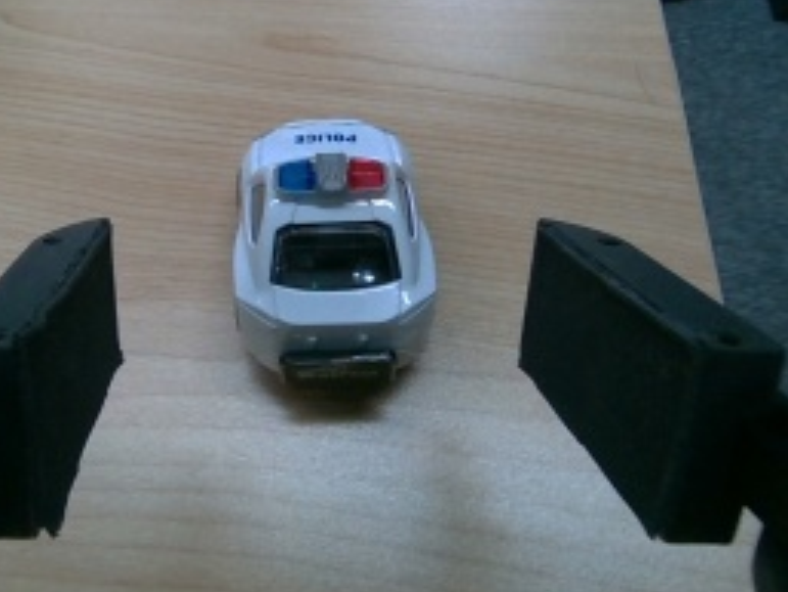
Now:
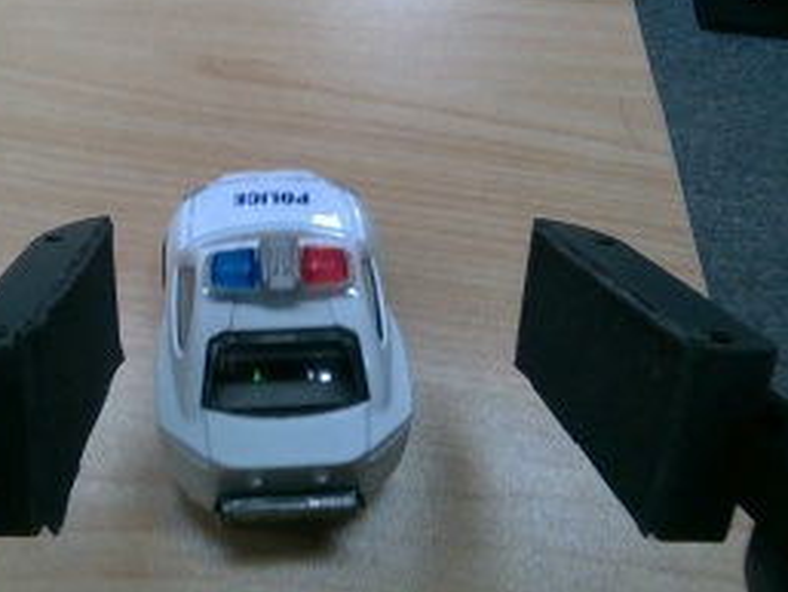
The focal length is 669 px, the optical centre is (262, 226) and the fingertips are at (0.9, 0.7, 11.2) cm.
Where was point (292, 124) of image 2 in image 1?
[345, 87]
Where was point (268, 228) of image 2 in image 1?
[322, 153]
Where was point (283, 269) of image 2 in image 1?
[334, 176]
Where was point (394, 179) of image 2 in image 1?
[431, 130]
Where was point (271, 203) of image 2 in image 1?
[325, 141]
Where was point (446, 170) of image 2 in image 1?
[476, 122]
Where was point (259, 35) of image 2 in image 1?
[316, 14]
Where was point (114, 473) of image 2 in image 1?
[196, 353]
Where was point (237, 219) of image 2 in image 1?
[297, 152]
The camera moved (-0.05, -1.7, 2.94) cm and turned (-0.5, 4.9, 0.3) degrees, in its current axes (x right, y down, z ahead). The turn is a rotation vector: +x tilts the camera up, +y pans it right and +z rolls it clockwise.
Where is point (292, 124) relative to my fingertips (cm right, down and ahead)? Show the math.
In image 1: (345, 87)
Lens distortion: small
Corrected for the turn = (345, 87) rotated by (0.5, -4.9, -0.3) degrees = (287, 82)
Parallax in y = 82 - 124 = -42 px
Pixels from centre = 82 - 226 = -144 px
Depth = (focal length * move down - pixels from centre * move ahead) / parallax = (669 * (-1.7) - (-144) * 2.94) / (-42) = (-1137.3 - (-423.36)) / (-42) = -713.94 / (-42) = 17.0 cm
Right of the camera = (x - centre x) * depth / focal length = (292 - 262) * 17.0 / 669 = 0.8 cm
Down from the camera = (y - centre y) * depth / focal length = (124 - 226) * 17.0 / 669 = -2.6 cm
Offset = (right, down, depth) - fingertips = (0.8, -2.6, 17.0) - (0.9, 0.7, 11.2) = (-0.1, -3.3, 5.8) cm
Would the fingertips close on that exact spot? no
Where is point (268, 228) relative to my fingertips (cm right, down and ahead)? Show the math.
In image 1: (322, 153)
Lens distortion: small
Corrected for the turn = (322, 153) rotated by (0.5, -4.9, -0.3) degrees = (264, 147)
Parallax in y = 147 - 228 = -81 px
Pixels from centre = 147 - 226 = -79 px
Depth = (focal length * move down - pixels from centre * move ahead) / parallax = (669 * (-1.7) - (-79) * 2.94) / (-81) = (-1137.3 - (-232.26)) / (-81) = -905.04 / (-81) = 11.2 cm
Right of the camera = (x - centre x) * depth / focal length = (268 - 262) * 11.2 / 669 = 0.1 cm
Down from the camera = (y - centre y) * depth / focal length = (228 - 226) * 11.2 / 669 = 0.0 cm
Offset = (right, down, depth) - fingertips = (0.1, 0.0, 11.2) - (0.9, 0.7, 11.2) = (-0.8, -0.7, 0.0) cm
Would the fingertips close on that exact spot? yes
